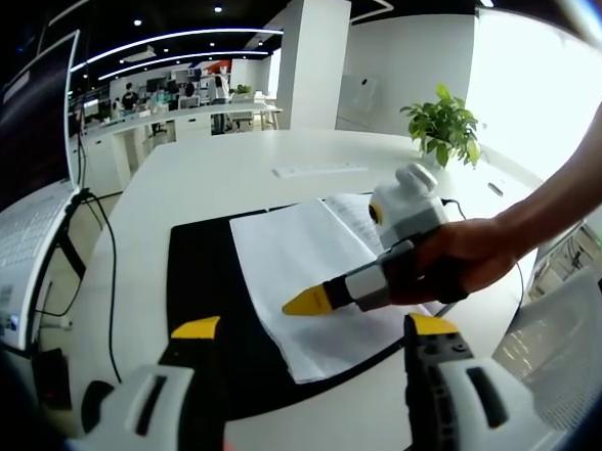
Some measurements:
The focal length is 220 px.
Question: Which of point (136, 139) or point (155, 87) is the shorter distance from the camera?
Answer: point (136, 139)

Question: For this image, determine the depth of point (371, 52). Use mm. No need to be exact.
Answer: 2479 mm

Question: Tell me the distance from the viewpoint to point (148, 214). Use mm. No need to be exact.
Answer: 372 mm

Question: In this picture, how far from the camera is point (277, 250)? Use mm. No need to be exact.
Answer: 315 mm

